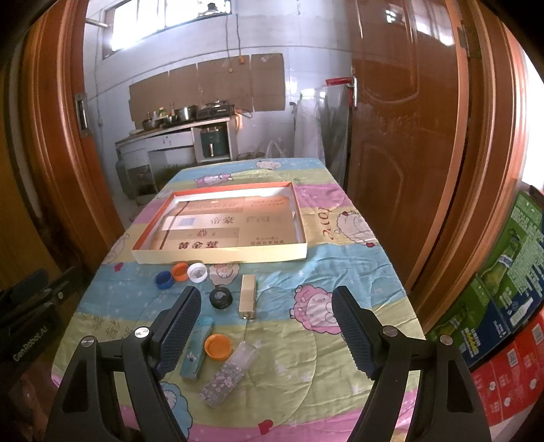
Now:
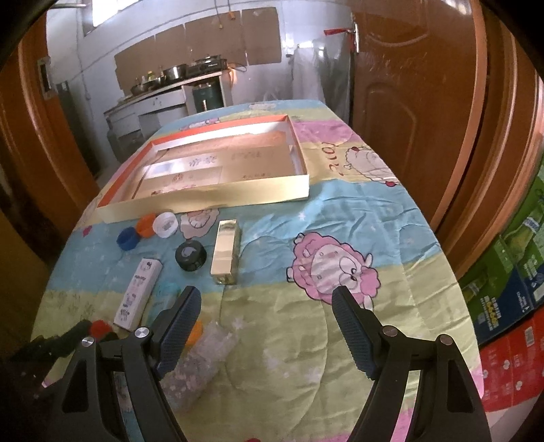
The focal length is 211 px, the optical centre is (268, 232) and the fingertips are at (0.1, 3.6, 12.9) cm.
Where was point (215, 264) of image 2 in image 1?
[241, 306]
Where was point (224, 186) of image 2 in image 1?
[243, 249]
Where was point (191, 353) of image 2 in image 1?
[227, 362]
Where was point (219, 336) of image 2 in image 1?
[247, 351]
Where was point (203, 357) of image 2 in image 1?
[235, 365]
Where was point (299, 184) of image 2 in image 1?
[299, 249]
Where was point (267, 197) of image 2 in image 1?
[275, 257]
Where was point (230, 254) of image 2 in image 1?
[252, 299]
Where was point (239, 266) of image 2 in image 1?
[256, 307]
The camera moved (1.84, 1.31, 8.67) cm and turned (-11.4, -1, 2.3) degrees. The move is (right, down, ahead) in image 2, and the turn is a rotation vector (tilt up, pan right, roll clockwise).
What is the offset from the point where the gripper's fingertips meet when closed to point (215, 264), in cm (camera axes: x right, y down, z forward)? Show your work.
Match in image 1: (241, 306)
Lens distortion: small
Without the rotation = (241, 306) rotated by (11.4, 1, -2.3) degrees = (248, 262)
Disparity in x = 248 - 215 = 33 px
Pixels from centre = 248 - 268 = -20 px
Depth = (focal length * move right - pixels from centre * move ahead) / disparity = (211 * 1.84 - (-20) * 8.67) / 33 = (388.24 - (-173.4)) / 33 = 561.64 / 33 = 17.0 cm
Right of the camera = (x - centre x) * depth / focal length = (215 - 268) * 17.0 / 211 = -4.3 cm
Down from the camera = (y - centre y) * depth / focal length = (264 - 232) * 17.0 / 211 = 2.6 cm
From the fingertips = (right, down, depth) - fingertips = (-4.3, 2.6, 17.0) - (0.1, 3.6, 12.9) = (-4.4, -1.0, 4.1) cm
Would closing now pinch that exact spot? no
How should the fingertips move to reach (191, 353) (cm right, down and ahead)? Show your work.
Match in image 1: (227, 362)
Lens distortion: too large to triangulate
Depth ~ 11.8 cm
Right of the camera ~ -5.2 cm
Down from the camera ~ 8.2 cm
From the fingertips = (right, down, depth) - fingertips = (-5.2, 8.2, 11.8) - (0.1, 3.6, 12.9) = (-5.3, 4.6, -1.1) cm
Would closing now pinch that exact spot? no
